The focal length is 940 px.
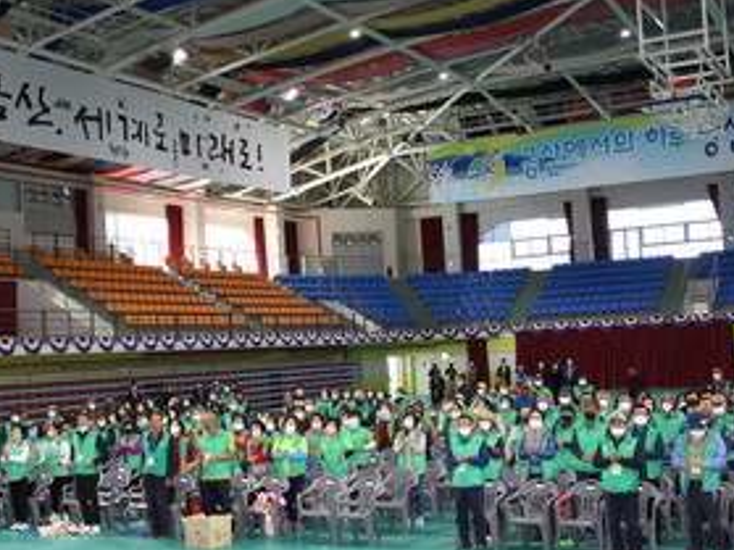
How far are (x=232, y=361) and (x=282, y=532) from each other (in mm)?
16677

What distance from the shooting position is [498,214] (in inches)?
1459

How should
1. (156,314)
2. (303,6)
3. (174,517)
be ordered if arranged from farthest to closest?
(156,314) → (303,6) → (174,517)

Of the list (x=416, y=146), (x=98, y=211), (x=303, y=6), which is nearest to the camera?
(x=303, y=6)

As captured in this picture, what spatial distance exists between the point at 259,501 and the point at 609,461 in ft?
13.5

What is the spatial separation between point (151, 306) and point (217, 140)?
6.65 m

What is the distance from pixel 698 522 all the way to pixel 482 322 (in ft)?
78.2

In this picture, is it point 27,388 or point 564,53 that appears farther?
point 564,53

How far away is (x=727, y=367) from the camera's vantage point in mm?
28910

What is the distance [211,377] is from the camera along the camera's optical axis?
26.6 metres

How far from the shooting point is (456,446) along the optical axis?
31.5ft

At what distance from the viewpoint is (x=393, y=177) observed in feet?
125

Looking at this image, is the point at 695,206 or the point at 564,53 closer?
the point at 564,53

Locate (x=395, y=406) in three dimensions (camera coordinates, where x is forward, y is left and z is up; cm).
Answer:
(1698, -49, -237)

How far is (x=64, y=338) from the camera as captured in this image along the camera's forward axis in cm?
2036

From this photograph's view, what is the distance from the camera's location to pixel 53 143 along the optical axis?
55.6 ft

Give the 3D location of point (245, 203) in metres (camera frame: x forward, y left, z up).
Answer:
(34.91, 4.57, 2.65)

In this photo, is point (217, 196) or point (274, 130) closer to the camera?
point (274, 130)

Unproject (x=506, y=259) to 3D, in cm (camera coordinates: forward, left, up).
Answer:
(3671, -520, 58)

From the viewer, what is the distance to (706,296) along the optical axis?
3017 centimetres

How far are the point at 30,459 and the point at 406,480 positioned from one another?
5.16 metres

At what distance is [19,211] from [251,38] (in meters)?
9.36

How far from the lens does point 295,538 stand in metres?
11.1
